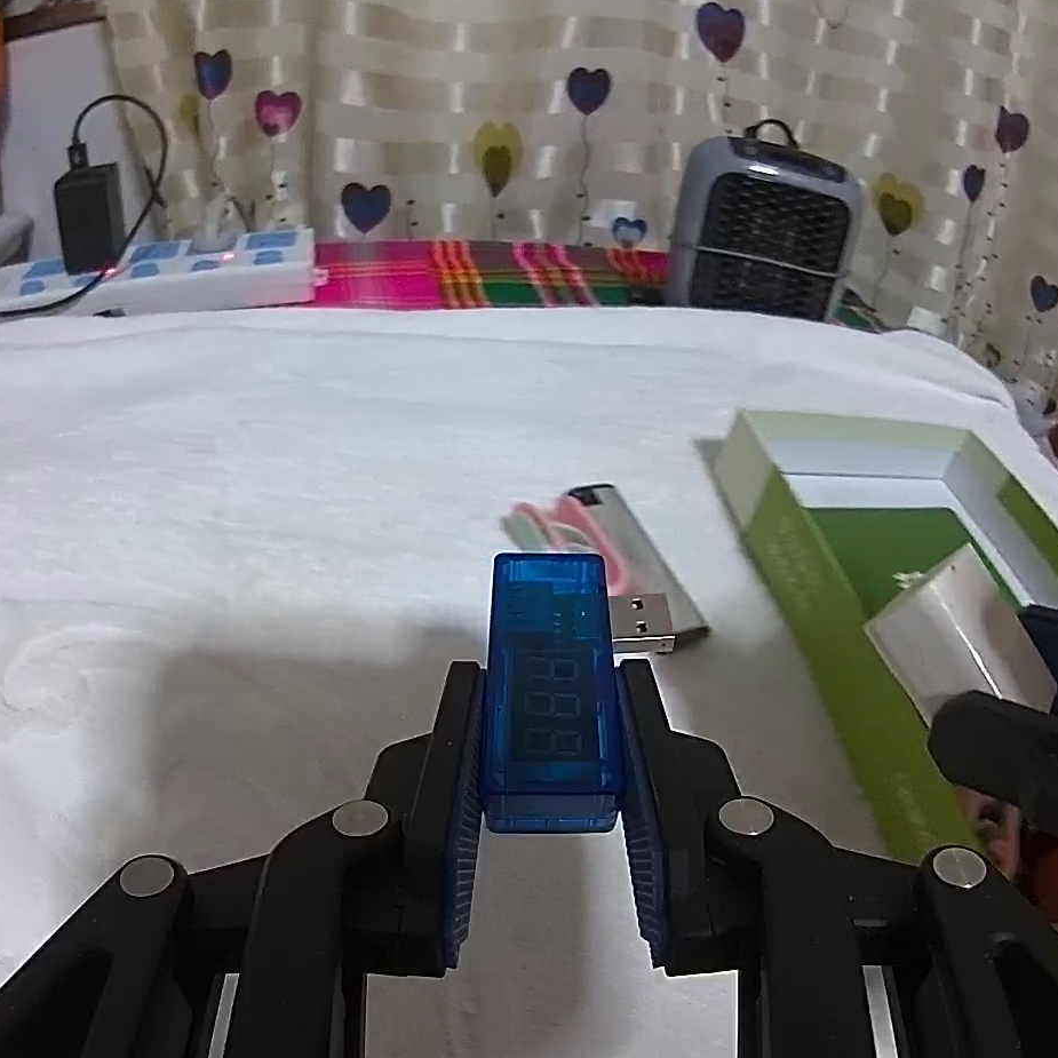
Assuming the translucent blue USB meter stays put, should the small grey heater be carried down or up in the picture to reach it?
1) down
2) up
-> 1) down
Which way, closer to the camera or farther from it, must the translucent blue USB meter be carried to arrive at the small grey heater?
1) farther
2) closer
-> 1) farther
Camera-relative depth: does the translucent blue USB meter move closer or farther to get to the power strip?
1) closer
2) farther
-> 2) farther
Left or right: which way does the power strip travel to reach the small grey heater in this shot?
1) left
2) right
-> 2) right
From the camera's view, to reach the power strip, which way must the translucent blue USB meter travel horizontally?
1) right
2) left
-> 2) left
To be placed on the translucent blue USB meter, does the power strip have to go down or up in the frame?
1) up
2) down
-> 2) down
